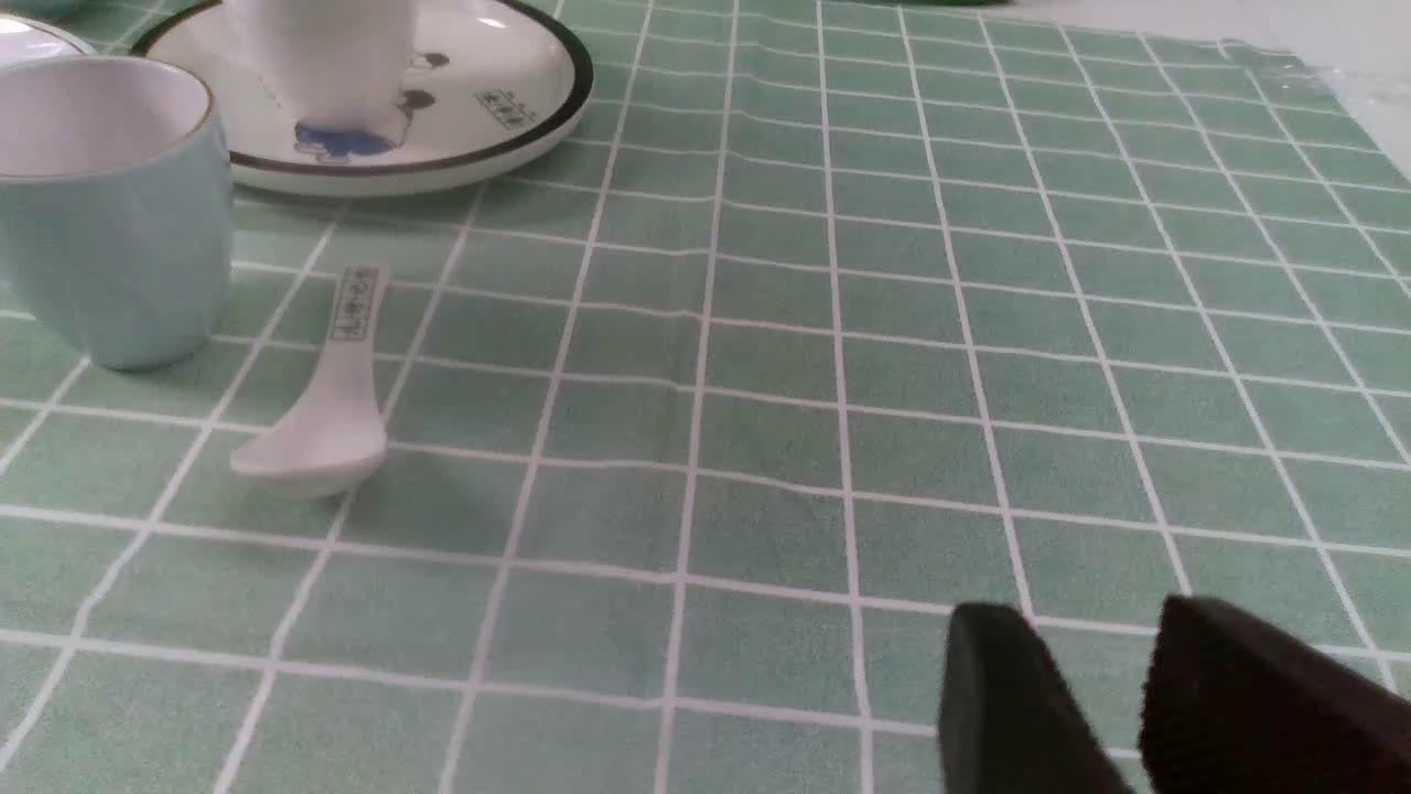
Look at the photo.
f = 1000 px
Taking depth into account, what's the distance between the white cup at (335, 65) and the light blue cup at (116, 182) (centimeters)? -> 15.3
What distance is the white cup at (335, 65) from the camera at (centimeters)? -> 39.0
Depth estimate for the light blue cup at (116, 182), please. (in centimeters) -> 25.7
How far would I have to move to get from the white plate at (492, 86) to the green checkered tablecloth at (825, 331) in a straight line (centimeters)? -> 21.1
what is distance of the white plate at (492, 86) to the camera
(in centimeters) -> 45.7
